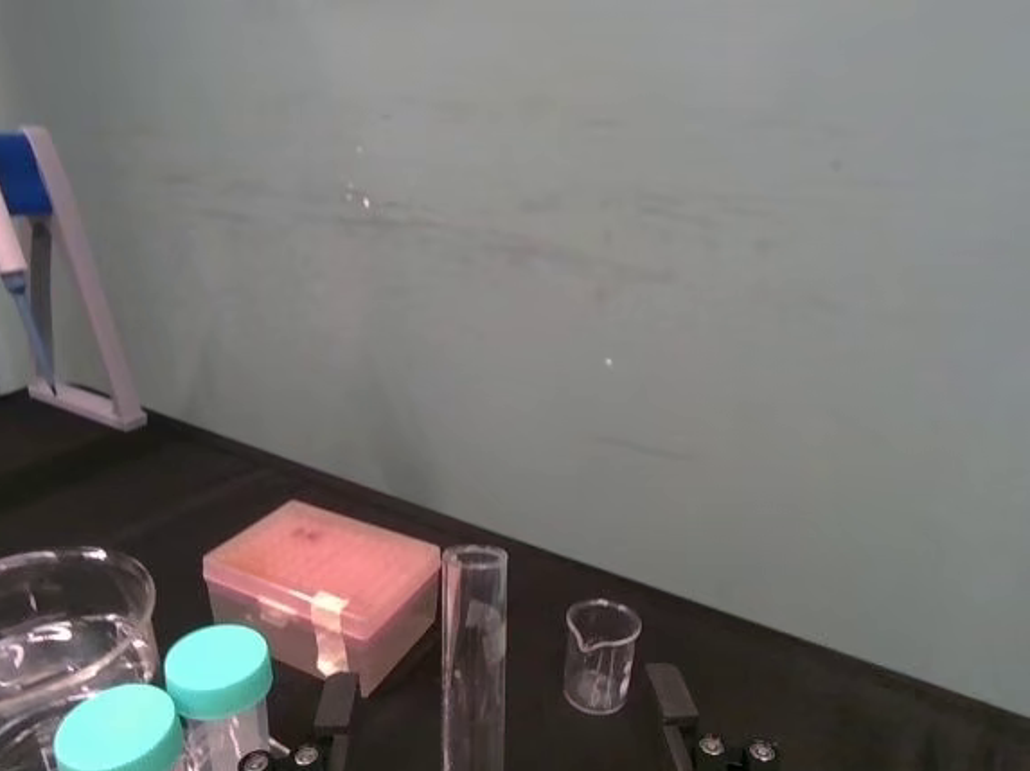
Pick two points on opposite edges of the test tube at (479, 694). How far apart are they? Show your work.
Physical span ≈ 1.7 cm
Opposite edges: (443, 694), (505, 694)
Span in pixels = 505 - 443 = 62 px
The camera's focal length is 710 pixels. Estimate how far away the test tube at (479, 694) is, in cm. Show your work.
Distance = focal length * physical span / span in pixels = 710 * 1.7 / 62 = 19.5 cm
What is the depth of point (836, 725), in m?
0.380
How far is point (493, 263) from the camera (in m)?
0.786
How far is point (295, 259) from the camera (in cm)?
94.2
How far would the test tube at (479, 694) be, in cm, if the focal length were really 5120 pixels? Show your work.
Distance = focal length * physical span / span in pixels = 5120 * 1.7 / 62 = 140.4 cm
